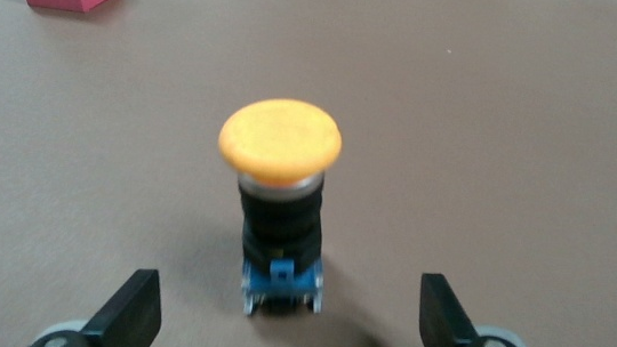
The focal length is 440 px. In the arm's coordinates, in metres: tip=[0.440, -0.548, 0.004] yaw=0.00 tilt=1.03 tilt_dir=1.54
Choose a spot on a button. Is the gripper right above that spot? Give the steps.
Button: at (280, 206)
Spot straight below the gripper: (291, 297)
Error right in the picture: about -0.003 m
Error up in the picture: about 0.001 m
Picture right, in the arm's axes = (cos(yaw), sin(yaw)) = (cos(0.00), sin(0.00)) = (1.000, 0.000)
Picture up, in the arm's axes = (-sin(yaw), cos(yaw)) = (0.000, 1.000)
Move = error right * picture right + error up * picture up = -0.003 * (1.000, 0.000) + 0.001 * (0.000, 1.000) = (-0.003, 0.001) m
Target = tip + move = (0.440, -0.548) + (-0.003, 0.001) = (0.437, -0.547) m
Length of the move = sqrt((-0.003)^2 + 0.001^2) = 0.003 m
Lined up (within 0.02 m)? 0.003 < 0.02, so yes
